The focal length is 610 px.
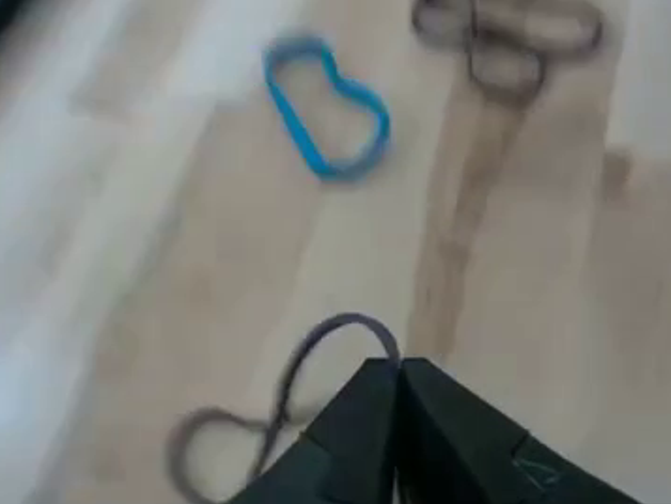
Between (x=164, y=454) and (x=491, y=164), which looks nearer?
(x=164, y=454)

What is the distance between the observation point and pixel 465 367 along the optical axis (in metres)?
0.176

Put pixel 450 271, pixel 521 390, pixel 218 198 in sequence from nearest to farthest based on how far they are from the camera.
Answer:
1. pixel 521 390
2. pixel 450 271
3. pixel 218 198

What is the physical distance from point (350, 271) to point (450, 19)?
4.58 inches

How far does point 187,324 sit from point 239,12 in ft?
0.485

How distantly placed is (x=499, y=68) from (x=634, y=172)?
0.064 meters

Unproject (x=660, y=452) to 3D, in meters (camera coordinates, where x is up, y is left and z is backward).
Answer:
(-0.052, -0.085, -0.155)

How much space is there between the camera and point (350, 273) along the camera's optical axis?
7.81 inches

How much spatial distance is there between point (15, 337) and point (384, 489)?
18.9cm

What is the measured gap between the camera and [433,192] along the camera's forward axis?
20.8 centimetres

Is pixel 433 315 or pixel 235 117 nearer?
pixel 433 315

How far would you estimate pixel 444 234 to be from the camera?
0.199 m

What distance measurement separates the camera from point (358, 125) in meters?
0.228

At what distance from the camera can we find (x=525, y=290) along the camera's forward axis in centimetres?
18.4

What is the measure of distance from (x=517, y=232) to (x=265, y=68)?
12.2cm

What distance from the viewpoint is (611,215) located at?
19.1 centimetres

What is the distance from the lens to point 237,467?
17.4 cm

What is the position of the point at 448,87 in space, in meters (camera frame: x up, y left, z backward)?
(0.061, -0.042, -0.229)

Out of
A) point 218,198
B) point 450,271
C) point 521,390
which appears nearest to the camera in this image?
point 521,390

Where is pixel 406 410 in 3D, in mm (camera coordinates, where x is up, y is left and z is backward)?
(-23, -10, -88)

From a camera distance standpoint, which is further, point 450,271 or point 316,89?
point 316,89

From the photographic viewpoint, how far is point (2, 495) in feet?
0.602
